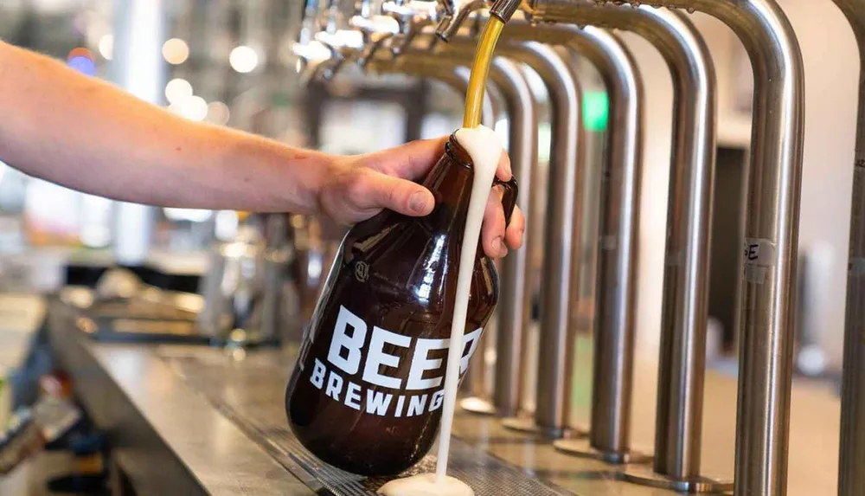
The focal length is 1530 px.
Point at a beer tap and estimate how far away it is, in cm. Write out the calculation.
Location: (610, 204)
Edge pixels: (589, 450), (603, 31)
Apparent size = sqrt((603 - 589)^2 + (450 - 31)^2) = 419 px
Real size: about 43.7 cm
Depth = focal length * real size / apparent size = 1530 * 43.7 / 419 = 159.6 cm
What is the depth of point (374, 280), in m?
1.260
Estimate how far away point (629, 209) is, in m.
1.597
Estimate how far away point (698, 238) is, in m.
1.450
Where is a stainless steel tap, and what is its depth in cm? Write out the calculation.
Location: (525, 171)
Edge pixels: (470, 44), (515, 413)
Apparent size = sqrt((515 - 470)^2 + (413 - 44)^2) = 372 px
Real size: about 45.3 cm
Depth = focal length * real size / apparent size = 1530 * 45.3 / 372 = 186.3 cm
